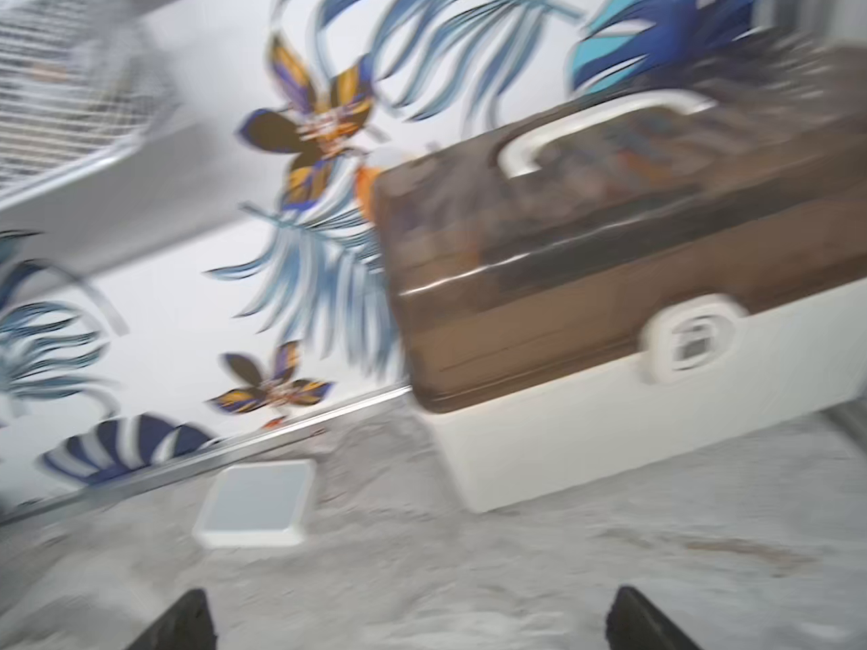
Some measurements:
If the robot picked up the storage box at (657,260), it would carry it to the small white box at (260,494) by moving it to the left in the frame.
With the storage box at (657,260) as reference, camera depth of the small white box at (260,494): farther.
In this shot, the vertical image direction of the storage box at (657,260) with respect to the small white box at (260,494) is up.
